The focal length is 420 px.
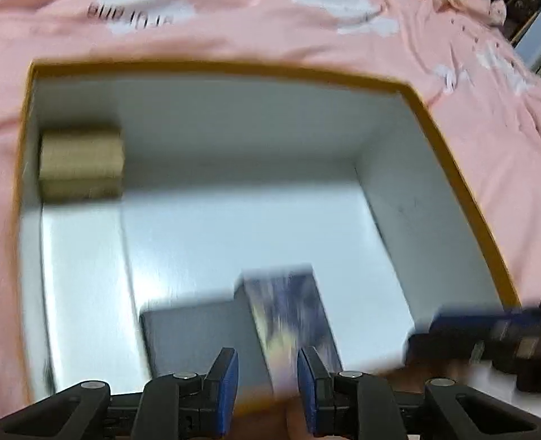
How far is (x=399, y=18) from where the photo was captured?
79.1cm

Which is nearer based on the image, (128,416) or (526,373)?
(128,416)

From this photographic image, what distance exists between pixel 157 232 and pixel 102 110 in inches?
4.05

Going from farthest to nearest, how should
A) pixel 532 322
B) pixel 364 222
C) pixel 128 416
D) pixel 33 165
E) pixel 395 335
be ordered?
pixel 364 222, pixel 395 335, pixel 33 165, pixel 532 322, pixel 128 416

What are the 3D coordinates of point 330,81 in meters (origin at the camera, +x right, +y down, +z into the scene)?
(0.048, -0.112, 0.323)

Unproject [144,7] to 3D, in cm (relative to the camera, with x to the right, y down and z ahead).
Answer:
(-16.5, -28.3, 48.6)

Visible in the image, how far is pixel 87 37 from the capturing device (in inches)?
16.38

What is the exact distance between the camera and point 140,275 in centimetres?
29.2

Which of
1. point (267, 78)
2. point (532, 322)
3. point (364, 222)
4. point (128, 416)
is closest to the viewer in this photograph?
point (128, 416)

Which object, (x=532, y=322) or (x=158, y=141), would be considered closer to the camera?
(x=532, y=322)

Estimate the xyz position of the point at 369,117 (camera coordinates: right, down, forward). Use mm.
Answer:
(91, -96, 374)

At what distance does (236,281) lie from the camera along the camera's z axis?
12.48 inches

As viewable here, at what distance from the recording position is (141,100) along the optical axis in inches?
11.16

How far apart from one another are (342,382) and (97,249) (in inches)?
8.43

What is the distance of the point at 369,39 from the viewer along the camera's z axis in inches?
26.09

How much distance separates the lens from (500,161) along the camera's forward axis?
0.43 metres

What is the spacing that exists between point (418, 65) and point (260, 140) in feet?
1.55

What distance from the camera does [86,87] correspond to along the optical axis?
254 mm

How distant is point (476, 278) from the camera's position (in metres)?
0.29

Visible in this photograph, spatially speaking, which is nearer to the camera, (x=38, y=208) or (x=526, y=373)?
(x=526, y=373)

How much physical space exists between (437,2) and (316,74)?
3.153 feet

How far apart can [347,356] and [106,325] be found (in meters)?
0.18

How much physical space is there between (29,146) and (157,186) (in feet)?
0.43
